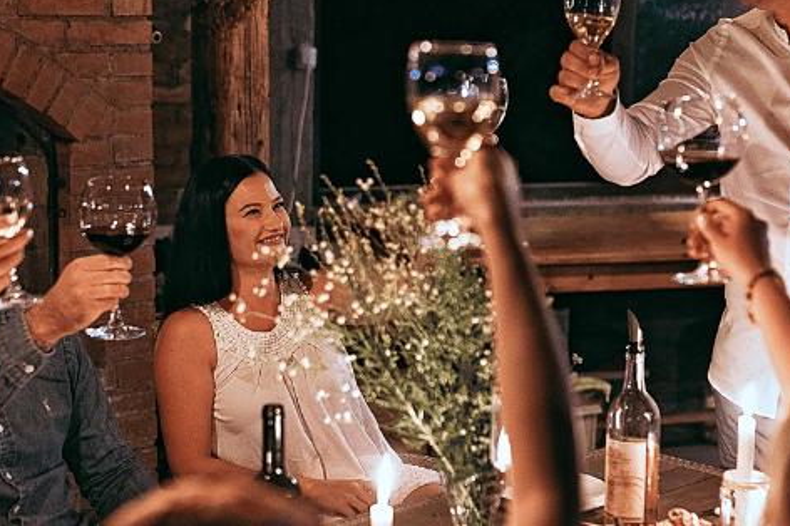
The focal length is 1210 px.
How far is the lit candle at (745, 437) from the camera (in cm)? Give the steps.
Endpoints: (749, 384), (745, 480)
Actual size ≈ 14.6 cm
Size in pixels = √((749 − 745)² + (480 − 384)²) = 96 px
Depth = focal length × actual size ÷ size in pixels = 1210 × 14.6 ÷ 96 = 184.0 cm
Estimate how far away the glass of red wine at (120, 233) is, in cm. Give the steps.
Endpoints: (117, 172), (117, 340)
Actual size ≈ 26.4 cm
Size in pixels = 340 − 172 = 168 px
Depth = focal length × actual size ÷ size in pixels = 1210 × 26.4 ÷ 168 = 190.1 cm
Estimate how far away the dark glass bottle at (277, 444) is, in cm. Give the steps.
Endpoints: (265, 404), (282, 489)
Actual size ≈ 13.3 cm
Size in pixels = √((282 − 265)² + (489 − 404)²) = 87 px
Depth = focal length × actual size ÷ size in pixels = 1210 × 13.3 ÷ 87 = 185.0 cm
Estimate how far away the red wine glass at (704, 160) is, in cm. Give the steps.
Endpoints: (702, 93), (702, 285)
Actual size ≈ 29.0 cm
Size in pixels = 285 − 93 = 192 px
Depth = focal length × actual size ÷ size in pixels = 1210 × 29.0 ÷ 192 = 182.8 cm
